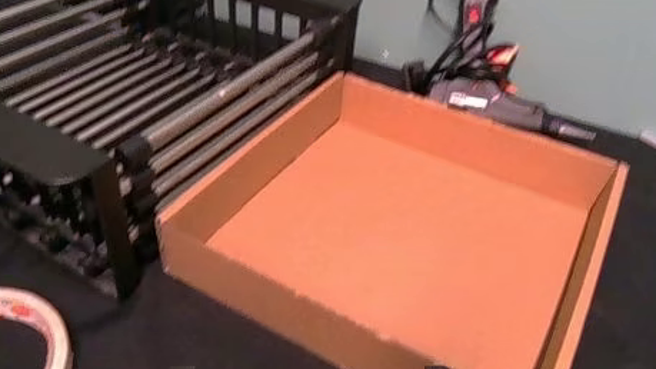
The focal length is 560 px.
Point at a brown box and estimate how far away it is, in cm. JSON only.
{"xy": [399, 233], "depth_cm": 34.5}
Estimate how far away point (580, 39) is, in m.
0.42
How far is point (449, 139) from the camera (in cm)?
39.5
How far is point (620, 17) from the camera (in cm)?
39.8
